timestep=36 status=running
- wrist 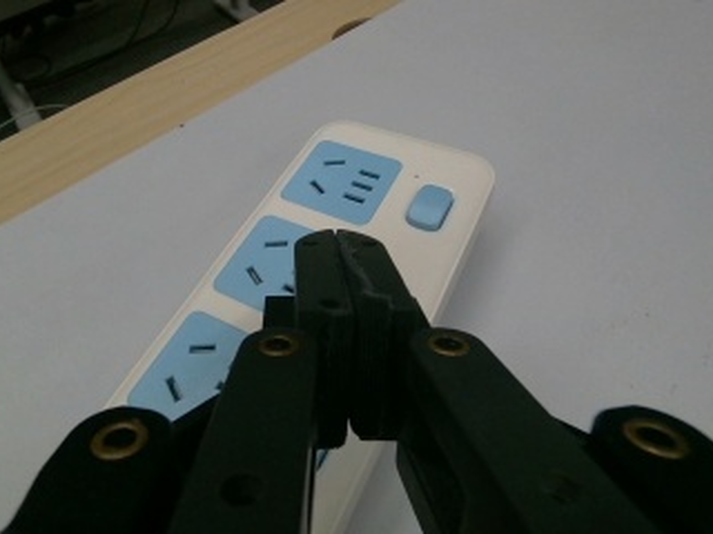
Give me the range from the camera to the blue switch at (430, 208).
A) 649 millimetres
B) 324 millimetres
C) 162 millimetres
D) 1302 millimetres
C
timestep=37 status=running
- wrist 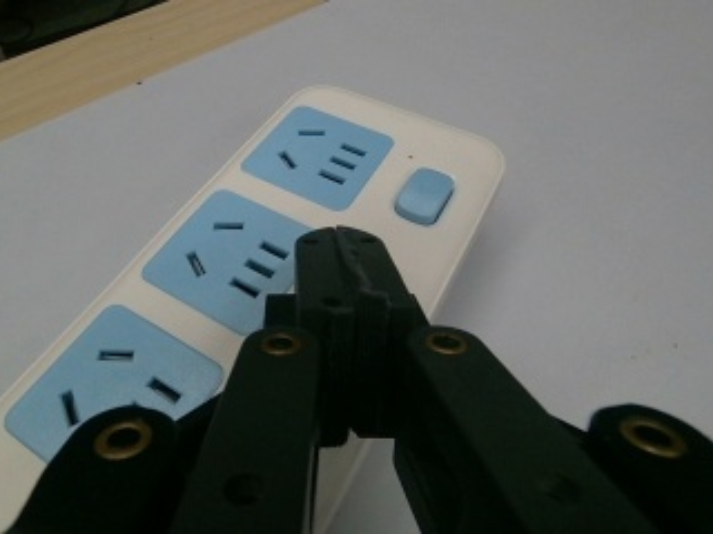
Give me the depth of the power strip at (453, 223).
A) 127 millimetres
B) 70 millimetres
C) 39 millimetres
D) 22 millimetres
A
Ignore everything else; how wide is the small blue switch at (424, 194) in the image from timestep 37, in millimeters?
12 millimetres
